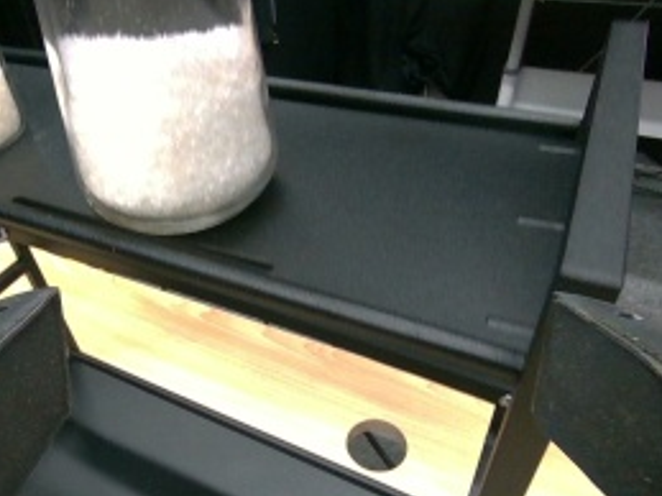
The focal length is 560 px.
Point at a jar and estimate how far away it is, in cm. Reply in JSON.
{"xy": [152, 54], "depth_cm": 13.3}
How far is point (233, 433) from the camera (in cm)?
43.1
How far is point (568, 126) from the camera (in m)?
0.19
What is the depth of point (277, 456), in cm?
41.2
